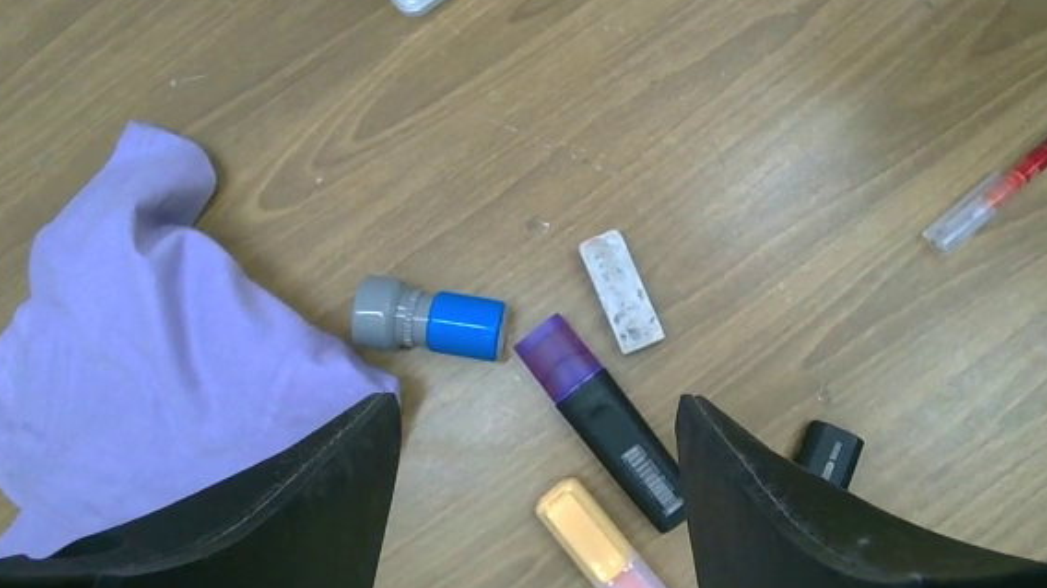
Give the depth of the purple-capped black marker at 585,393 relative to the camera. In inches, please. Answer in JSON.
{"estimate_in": 12.4}
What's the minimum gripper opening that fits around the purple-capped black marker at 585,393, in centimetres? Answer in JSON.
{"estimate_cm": 2.5}
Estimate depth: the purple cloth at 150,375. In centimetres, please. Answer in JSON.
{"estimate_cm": 30.5}
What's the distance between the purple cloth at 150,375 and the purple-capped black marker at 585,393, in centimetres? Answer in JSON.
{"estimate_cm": 18.6}
